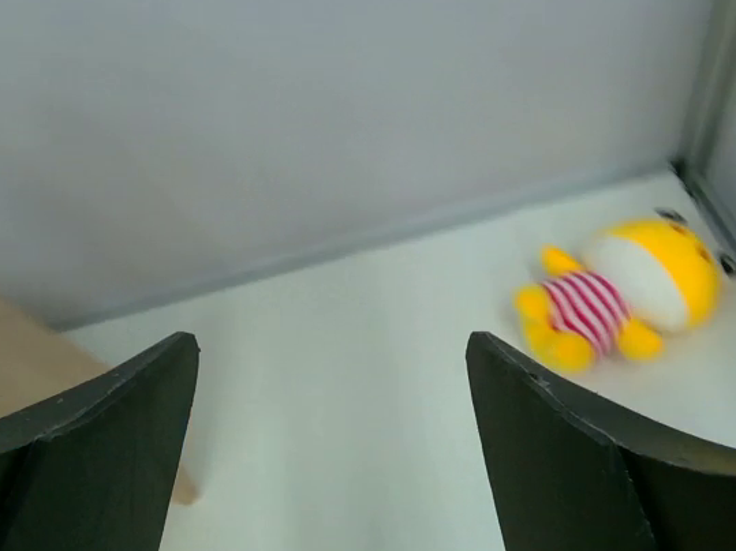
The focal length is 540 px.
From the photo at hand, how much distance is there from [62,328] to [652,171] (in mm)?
800

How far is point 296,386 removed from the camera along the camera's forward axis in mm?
596

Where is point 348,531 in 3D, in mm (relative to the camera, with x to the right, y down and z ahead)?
(-18, 239, 499)

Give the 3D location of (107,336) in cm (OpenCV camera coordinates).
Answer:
(-35.9, 8.4, 71.9)

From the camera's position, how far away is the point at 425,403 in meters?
0.547

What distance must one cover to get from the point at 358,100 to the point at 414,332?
25.2 centimetres

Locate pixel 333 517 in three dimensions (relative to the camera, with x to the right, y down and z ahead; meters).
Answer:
(-0.033, 0.231, 0.509)

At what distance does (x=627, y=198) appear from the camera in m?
0.612

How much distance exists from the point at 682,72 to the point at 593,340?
0.927ft

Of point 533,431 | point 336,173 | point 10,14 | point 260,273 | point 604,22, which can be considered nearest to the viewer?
point 533,431

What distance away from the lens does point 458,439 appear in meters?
0.518

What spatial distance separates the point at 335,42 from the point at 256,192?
199mm

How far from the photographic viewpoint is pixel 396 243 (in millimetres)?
667

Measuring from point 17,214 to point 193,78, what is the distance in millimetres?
287

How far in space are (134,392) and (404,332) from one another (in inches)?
19.93

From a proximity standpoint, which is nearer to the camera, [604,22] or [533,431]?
[533,431]

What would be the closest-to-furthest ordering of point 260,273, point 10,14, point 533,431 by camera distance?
point 533,431 < point 10,14 < point 260,273

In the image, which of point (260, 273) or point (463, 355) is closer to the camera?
point (463, 355)

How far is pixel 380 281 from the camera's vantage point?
643 mm

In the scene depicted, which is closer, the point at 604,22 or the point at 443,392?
the point at 604,22

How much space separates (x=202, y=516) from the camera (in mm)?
544

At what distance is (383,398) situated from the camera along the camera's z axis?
1.841ft

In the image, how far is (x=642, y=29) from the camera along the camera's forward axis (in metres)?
0.483
